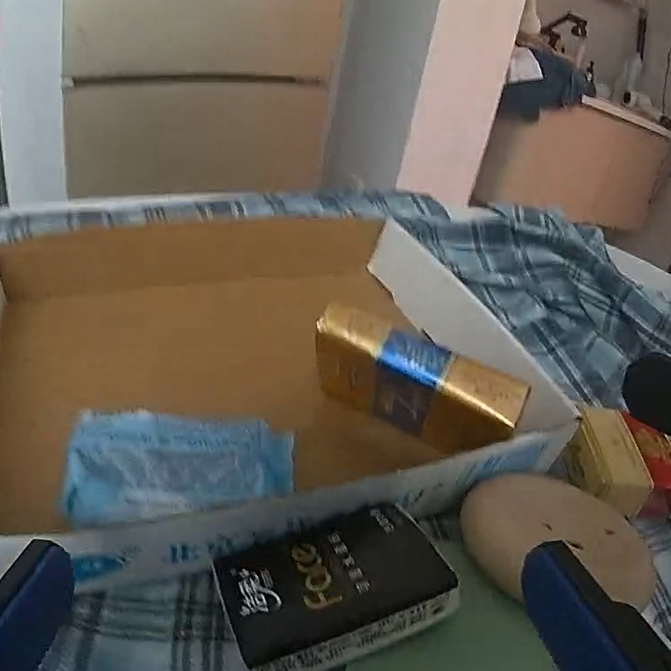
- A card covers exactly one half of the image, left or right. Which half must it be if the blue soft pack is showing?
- Right.
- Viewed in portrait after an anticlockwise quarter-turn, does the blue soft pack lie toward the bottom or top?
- Bottom.
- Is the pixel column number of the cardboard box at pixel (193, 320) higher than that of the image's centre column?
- No.
